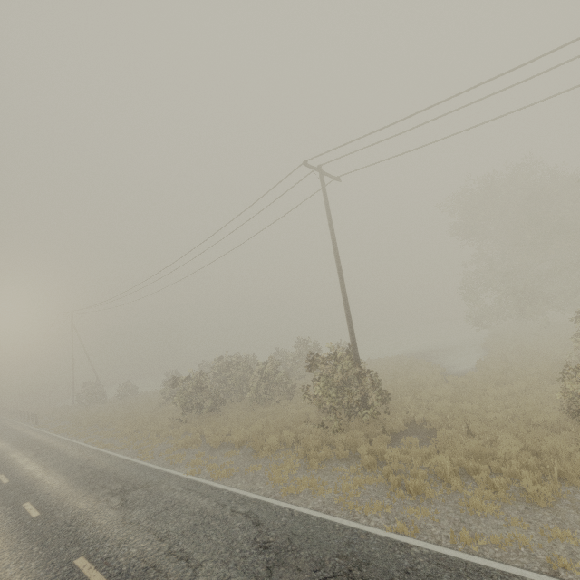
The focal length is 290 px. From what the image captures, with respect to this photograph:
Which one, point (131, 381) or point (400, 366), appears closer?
point (400, 366)

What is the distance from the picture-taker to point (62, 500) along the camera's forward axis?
1001 centimetres

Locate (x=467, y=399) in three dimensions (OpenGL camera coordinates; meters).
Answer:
(7.64, -4.71, -12.51)

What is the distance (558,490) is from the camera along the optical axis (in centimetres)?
652

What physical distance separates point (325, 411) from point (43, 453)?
645 inches

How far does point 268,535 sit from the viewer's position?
648 cm

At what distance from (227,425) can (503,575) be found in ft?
43.7

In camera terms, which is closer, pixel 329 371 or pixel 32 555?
pixel 32 555

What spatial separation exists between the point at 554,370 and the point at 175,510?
17.7 metres

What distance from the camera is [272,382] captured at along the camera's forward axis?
19.2 meters

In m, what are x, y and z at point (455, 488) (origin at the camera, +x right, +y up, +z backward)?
(4.09, -4.90, -7.17)

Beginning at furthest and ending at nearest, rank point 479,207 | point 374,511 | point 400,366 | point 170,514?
point 479,207, point 400,366, point 170,514, point 374,511

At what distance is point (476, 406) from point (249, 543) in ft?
31.6

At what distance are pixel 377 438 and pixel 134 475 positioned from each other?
9389mm

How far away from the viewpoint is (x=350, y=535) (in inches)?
240

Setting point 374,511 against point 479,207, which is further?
point 479,207

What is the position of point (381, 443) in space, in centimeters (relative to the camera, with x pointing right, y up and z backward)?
(306, -511, -966)

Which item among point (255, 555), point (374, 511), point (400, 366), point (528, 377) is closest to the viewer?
point (255, 555)

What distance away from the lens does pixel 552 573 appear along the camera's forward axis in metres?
4.66

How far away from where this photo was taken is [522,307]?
24625 mm

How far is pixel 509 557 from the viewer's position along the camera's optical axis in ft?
16.6
